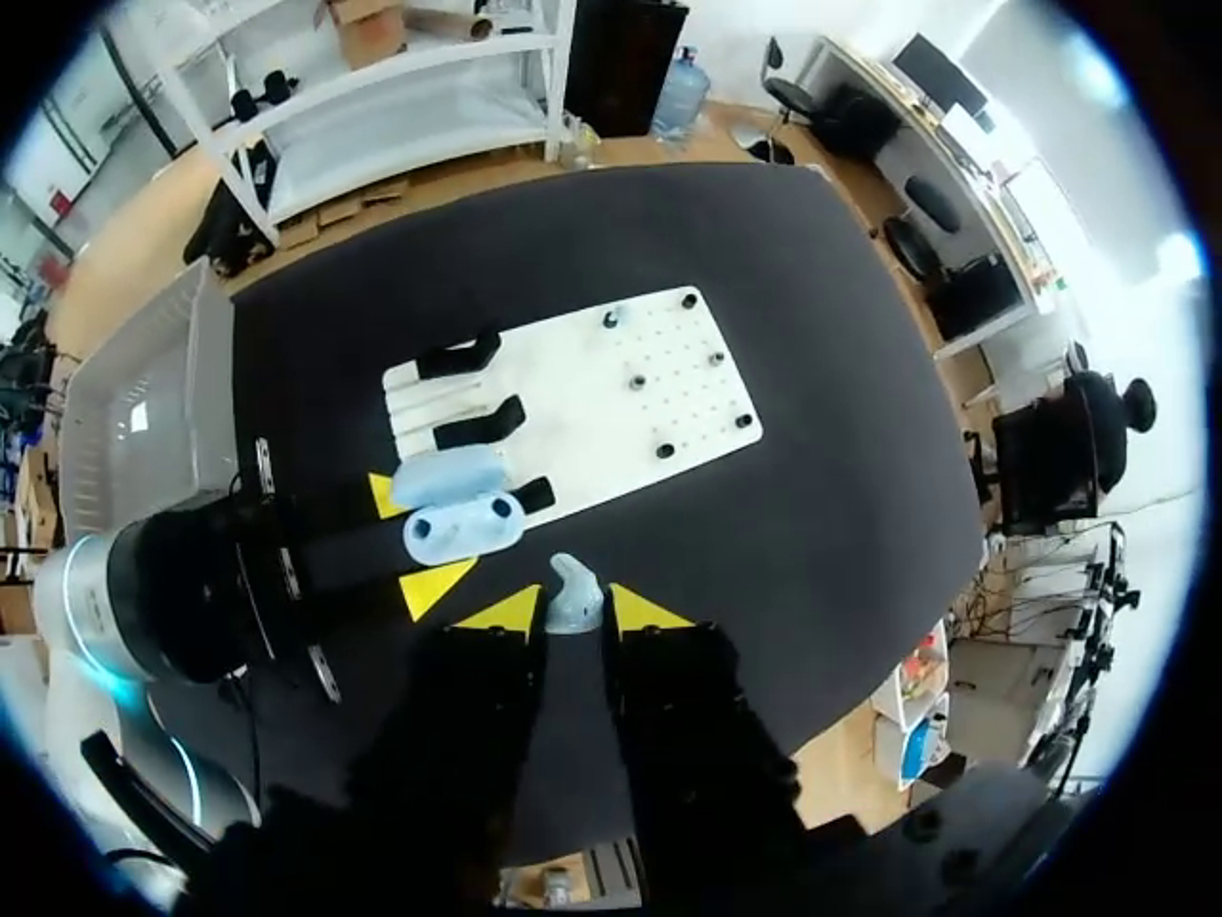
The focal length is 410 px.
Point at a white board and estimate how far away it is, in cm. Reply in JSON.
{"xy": [596, 428], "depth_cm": 31.9}
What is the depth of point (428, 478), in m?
0.145
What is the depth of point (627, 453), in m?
0.318
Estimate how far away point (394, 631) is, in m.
0.267
